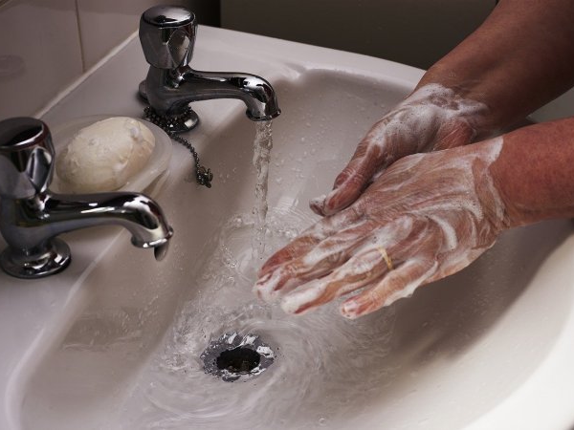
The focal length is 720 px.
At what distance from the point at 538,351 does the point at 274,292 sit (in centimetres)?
21

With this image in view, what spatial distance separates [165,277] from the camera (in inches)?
27.8

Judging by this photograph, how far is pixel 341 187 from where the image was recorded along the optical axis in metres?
0.67

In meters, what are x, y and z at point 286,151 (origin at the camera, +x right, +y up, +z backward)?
(0.00, 0.08, -0.89)

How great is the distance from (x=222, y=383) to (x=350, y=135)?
14.5 inches

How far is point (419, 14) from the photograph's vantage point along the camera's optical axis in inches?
41.0

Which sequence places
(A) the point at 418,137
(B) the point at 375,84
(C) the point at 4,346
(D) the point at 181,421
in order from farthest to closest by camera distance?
(B) the point at 375,84
(A) the point at 418,137
(D) the point at 181,421
(C) the point at 4,346

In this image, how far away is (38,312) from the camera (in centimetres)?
53

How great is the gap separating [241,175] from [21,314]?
0.36 metres

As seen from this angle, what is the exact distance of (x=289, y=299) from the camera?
0.57 meters

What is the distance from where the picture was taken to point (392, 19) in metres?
1.05

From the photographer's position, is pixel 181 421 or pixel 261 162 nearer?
pixel 181 421

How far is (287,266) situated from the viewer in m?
0.60

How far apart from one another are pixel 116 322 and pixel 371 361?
0.24m

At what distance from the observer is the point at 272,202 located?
87 cm

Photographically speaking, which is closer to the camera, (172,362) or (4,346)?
(4,346)

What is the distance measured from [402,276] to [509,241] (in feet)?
0.58

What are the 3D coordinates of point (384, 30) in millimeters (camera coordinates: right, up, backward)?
(143, 272, -1067)

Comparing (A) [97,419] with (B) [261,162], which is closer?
(A) [97,419]

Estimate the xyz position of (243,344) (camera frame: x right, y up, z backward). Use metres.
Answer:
(-0.04, -0.13, -0.72)

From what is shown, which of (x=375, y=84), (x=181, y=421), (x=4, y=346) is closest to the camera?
(x=4, y=346)

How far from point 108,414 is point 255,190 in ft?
1.05

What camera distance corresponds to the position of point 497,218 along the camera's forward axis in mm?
621
